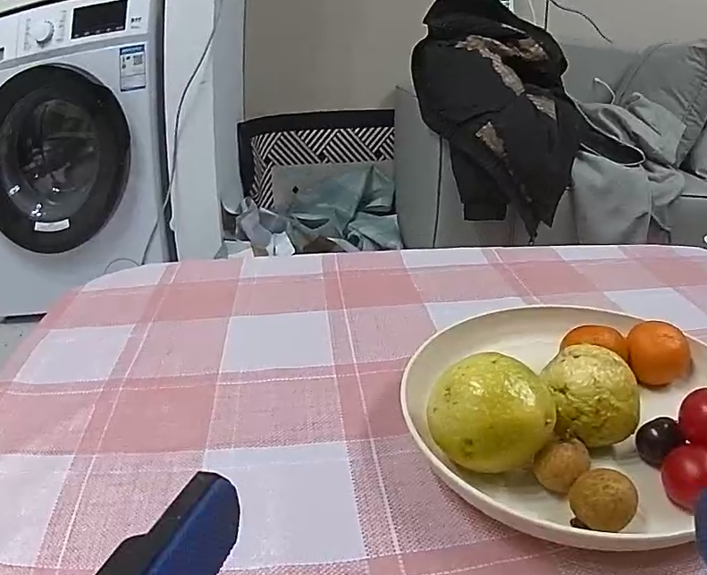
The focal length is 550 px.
<question>Check whether pixel (177, 232) lies at a greater depth than pixel (425, 495). Answer yes or no.</question>
<answer>yes</answer>
<question>Which has more distance from the camera: pixel (450, 68) or pixel (215, 47)?</question>
<answer>pixel (215, 47)</answer>
<question>I'd like the distance from the camera to pixel (216, 352). In centimetres, please. Number only.</question>
<answer>34.7</answer>
<question>I'm wondering how far pixel (425, 495) is from pixel (177, 232). In centimetres, please. Number only.</question>
<answer>125.8</answer>
<question>depth of pixel (372, 528)
In centimetres, please. Number only.</question>
<answer>21.1</answer>
<question>Give the depth of pixel (144, 568) relative to the camera. In centimetres, please. Number only.</question>
<answer>7.8</answer>
